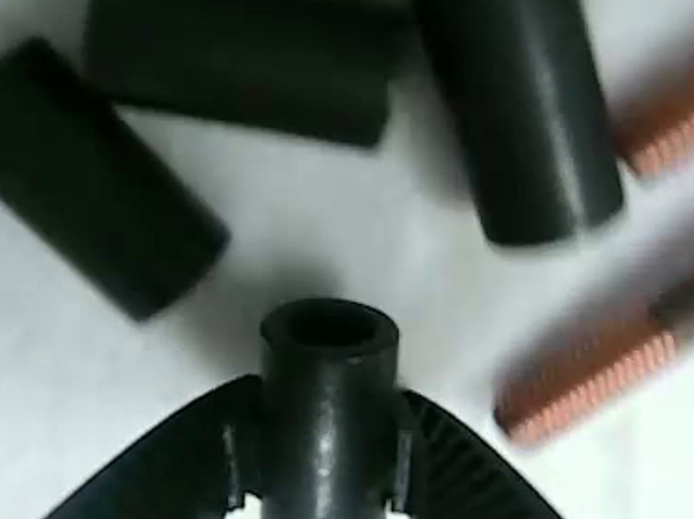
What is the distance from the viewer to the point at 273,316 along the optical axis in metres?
0.11

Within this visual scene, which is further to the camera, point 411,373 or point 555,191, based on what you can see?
point 411,373

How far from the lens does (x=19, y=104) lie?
0.09m

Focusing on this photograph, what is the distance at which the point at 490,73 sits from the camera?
0.300 ft

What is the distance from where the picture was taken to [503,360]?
121 mm

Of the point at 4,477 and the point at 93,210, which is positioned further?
the point at 4,477

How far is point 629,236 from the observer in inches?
4.46

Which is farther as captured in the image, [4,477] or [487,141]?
[4,477]

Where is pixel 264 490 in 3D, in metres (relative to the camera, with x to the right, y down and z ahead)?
(-0.012, 0.033, 0.117)

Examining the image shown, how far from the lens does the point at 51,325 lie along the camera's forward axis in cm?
12.0

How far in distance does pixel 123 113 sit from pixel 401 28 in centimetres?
3.9

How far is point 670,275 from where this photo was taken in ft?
0.38

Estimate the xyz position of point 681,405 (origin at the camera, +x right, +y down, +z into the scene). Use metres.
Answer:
(0.050, 0.022, 0.123)

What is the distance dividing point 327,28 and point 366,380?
44 mm

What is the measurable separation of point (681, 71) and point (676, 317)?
32 millimetres

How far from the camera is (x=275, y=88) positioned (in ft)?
0.30

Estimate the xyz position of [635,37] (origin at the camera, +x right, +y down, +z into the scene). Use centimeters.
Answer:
(3.5, -2.7, 10.3)

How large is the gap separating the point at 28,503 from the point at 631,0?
0.11 m

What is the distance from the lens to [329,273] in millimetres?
116

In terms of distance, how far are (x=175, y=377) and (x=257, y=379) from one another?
12 millimetres

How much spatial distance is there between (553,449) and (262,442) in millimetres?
45
